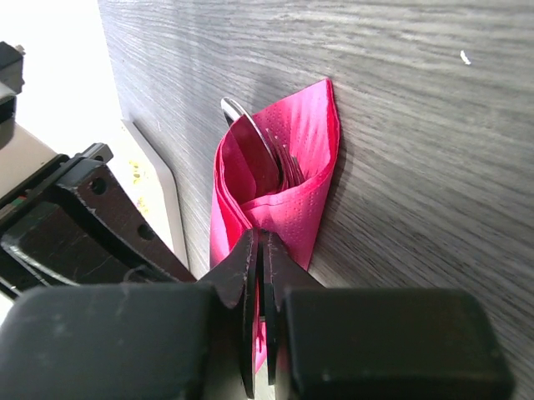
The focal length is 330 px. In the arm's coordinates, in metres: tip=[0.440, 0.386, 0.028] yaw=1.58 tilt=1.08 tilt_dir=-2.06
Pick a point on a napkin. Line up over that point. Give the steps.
Napkin: pixel (303, 120)
Going straight down, the gripper lands at: (284, 231)
Offset right in the picture ≈ 0.017 m
Offset up in the picture ≈ 0.056 m
Picture right, in the arm's axes = (cos(yaw), sin(yaw)) = (cos(1.58), sin(1.58)) = (-0.009, 1.000)
Picture up, in the arm's axes = (-sin(yaw), cos(yaw)) = (-1.000, -0.009)
Move = offset right × picture right + offset up × picture up = 0.017 × (-0.009, 1.000) + 0.056 × (-1.000, -0.009) = (-0.056, 0.016) m
New position = tip + move = (0.440, 0.386) + (-0.056, 0.016) = (0.384, 0.402) m
Length of the move = √((-0.056)² + 0.016²) = 0.058 m
Already lined up (within 0.02 m)? 0.058 ≥ 0.02, so no
